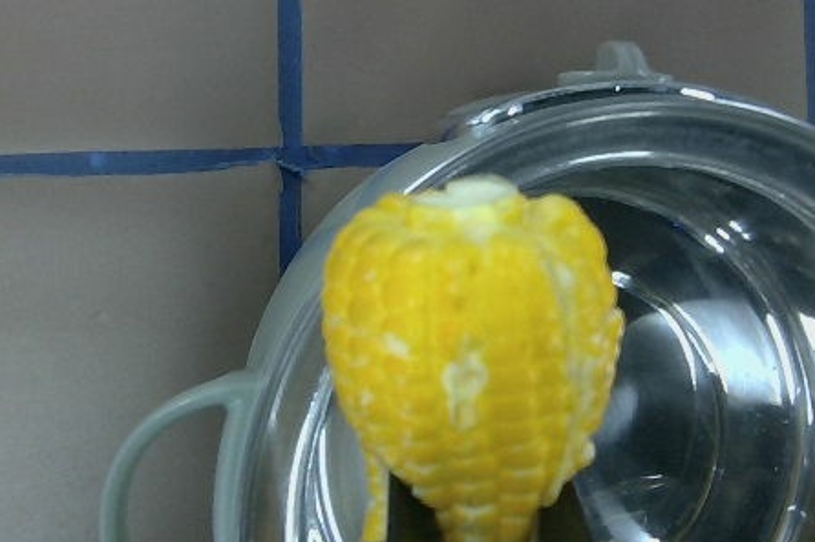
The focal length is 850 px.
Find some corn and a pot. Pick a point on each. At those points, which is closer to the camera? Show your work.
Corn: at (472, 318), depth: about 13.3 cm
Pot: at (797, 424), depth: about 31.5 cm
Depths: 13.3 < 31.5
Closer: corn
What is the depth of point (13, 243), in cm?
34.2
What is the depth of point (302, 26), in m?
0.359
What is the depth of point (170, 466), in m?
0.350
